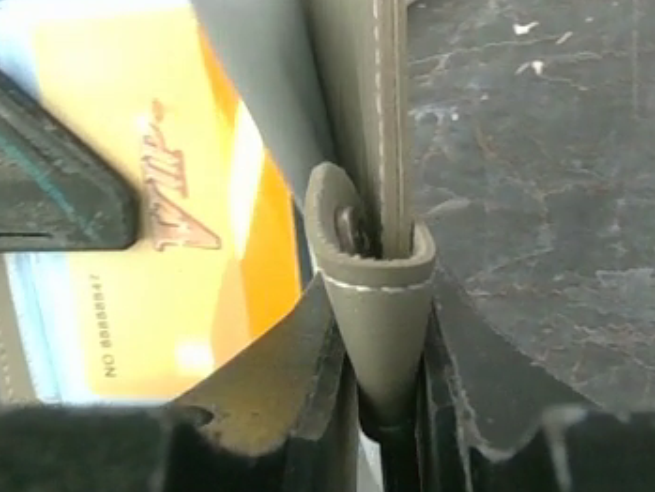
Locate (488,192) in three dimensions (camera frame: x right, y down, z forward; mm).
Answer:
(67, -22, 329)

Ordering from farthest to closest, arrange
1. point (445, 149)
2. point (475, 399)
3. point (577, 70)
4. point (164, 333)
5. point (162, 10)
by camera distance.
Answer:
1. point (445, 149)
2. point (577, 70)
3. point (164, 333)
4. point (162, 10)
5. point (475, 399)

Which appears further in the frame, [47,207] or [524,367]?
[47,207]

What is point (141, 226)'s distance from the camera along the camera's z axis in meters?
0.179

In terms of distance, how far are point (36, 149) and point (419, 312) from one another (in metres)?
0.109

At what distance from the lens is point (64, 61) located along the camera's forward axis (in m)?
0.173

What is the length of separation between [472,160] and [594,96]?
0.187ft

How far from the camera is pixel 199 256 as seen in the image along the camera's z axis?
0.178m

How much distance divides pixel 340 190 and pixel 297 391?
0.034 metres

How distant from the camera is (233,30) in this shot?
12.7 cm

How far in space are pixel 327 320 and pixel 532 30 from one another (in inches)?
11.14

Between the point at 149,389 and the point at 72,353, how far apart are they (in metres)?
0.020

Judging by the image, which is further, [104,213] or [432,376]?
[104,213]

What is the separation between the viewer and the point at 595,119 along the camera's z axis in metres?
0.315

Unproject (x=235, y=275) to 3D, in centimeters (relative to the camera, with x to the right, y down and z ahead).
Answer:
(-1.9, 0.6, 17.7)

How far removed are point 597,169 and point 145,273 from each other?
192mm

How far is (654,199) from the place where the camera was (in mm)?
287

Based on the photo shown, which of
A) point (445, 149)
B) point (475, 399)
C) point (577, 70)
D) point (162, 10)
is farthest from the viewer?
point (445, 149)

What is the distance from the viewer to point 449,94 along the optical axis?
0.365m

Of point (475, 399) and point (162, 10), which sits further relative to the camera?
point (162, 10)

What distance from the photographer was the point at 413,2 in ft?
1.331

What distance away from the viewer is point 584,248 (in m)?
0.295

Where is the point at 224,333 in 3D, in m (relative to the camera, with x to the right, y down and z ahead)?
(-0.022, 0.019, 0.181)
